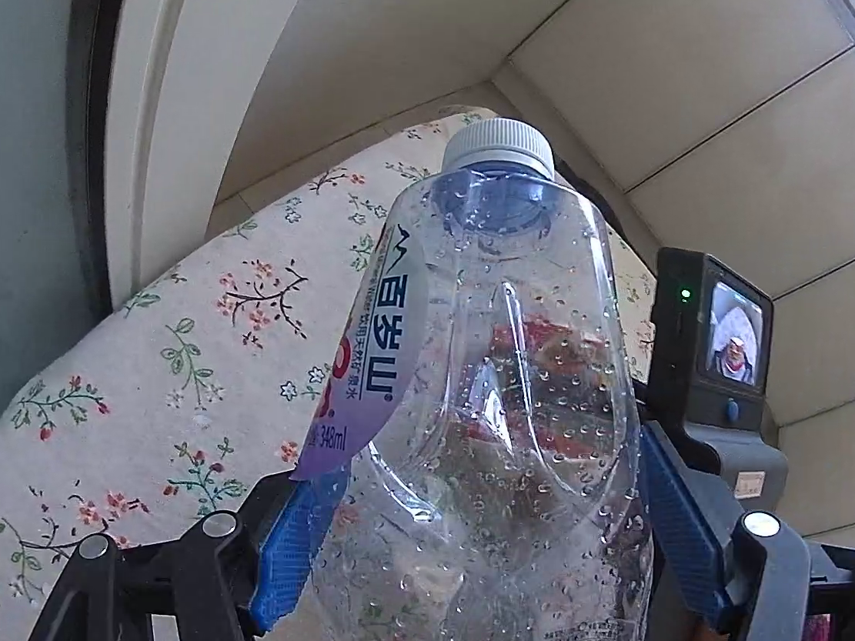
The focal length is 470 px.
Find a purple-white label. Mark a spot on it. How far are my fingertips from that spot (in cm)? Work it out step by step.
Where the fingertips would meet: pixel (492, 433), depth ≈ 13.1 cm
Purple-white label: pixel (375, 358), depth ≈ 8.8 cm
Ahead = object depth − fingertip depth = 8.8 − 13.1 = -4.3 cm
Right of the fingertips ≈ -2.2 cm
Down from the fingertips ≈ -2.6 cm
Total distance = √(ahead² + right² + down²) = √((-4.3)² + (-2.2)² + (-2.6)²) = 5.5 cm
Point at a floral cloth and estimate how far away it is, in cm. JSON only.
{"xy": [187, 396], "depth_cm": 19.3}
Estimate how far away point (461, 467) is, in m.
0.082
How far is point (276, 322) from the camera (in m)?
0.240
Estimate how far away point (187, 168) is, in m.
0.181
